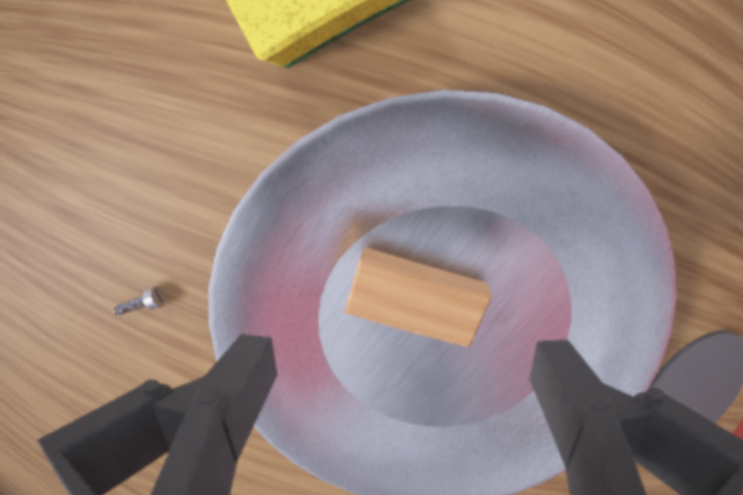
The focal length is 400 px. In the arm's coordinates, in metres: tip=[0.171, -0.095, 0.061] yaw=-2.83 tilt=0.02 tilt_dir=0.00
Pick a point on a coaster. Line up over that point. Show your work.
Coaster: pixel (706, 373)
Where the gripper would land: (407, 293)
Offset right in the picture ≈ 0.177 m
Offset up in the picture ≈ -0.062 m
Picture right, in the arm's axes = (cos(yaw), sin(yaw)) = (cos(-2.83), sin(-2.83)) = (-0.952, -0.307)
Picture up, in the arm's axes = (-sin(yaw), cos(yaw)) = (0.307, -0.952)
Move = offset right × picture right + offset up × picture up = 0.177 × (-0.952, -0.307) + (-0.062) × (0.307, -0.952) = (-0.188, 0.005) m
Goal = tip + move = (0.171, -0.095) + (-0.188, 0.005) = (-0.017, -0.090) m
Distance to move = √((-0.188)² + 0.005²) = 0.188 m
Lined up before moving (within 0.02 m)? 0.188 ≥ 0.02, so no
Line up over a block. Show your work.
Block: pixel (417, 298)
Where the gripper would land: (407, 293)
Offset right in the picture ≈ 0.005 m
Offset up in the picture ≈ -0.002 m
Picture right, in the arm's axes = (cos(yaw), sin(yaw)) = (cos(-2.83), sin(-2.83)) = (-0.952, -0.307)
Picture up, in the arm's axes = (-sin(yaw), cos(yaw)) = (0.307, -0.952)
Move = offset right × picture right + offset up × picture up = 0.005 × (-0.952, -0.307) + (-0.002) × (0.307, -0.952) = (-0.005, 0.000) m
Goal = tip + move = (0.171, -0.095) + (-0.005, 0.000) = (0.166, -0.095) m
Distance to move = √((-0.005)² + 0.000²) = 0.005 m
Lined up before moving (within 0.02 m)? 0.005 < 0.02, so yes
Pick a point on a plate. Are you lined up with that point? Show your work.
Plate: pixel (464, 218)
Where the gripper would land: (407, 293)
Offset right in the picture ≈ 0.022 m
Offset up in the picture ≈ 0.026 m
Picture right, in the arm's axes = (cos(yaw), sin(yaw)) = (cos(-2.83), sin(-2.83)) = (-0.952, -0.307)
Picture up, in the arm's axes = (-sin(yaw), cos(yaw)) = (0.307, -0.952)
Move = offset right × picture right + offset up × picture up = 0.022 × (-0.952, -0.307) + 0.026 × (0.307, -0.952) = (-0.013, -0.032) m
Goal = tip + move = (0.171, -0.095) + (-0.013, -0.032) = (0.158, -0.127) m
Distance to move = √((-0.013)² + (-0.032)²) = 0.035 m
Lined up (within 0.02 m)? 0.035 ≥ 0.02, so no
